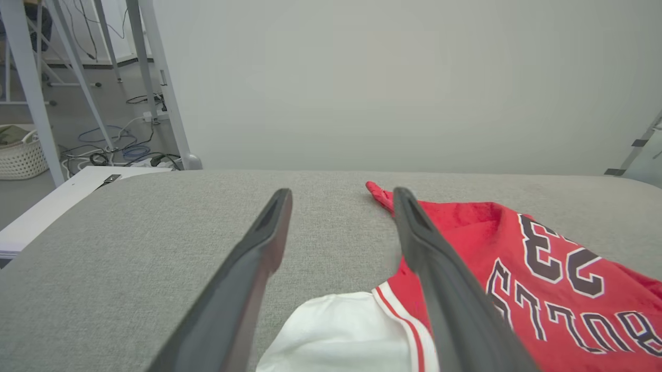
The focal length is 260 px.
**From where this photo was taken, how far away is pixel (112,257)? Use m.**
0.263 m

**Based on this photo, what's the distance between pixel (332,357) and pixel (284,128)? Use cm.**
53.1 cm

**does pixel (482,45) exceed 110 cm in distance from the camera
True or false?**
false

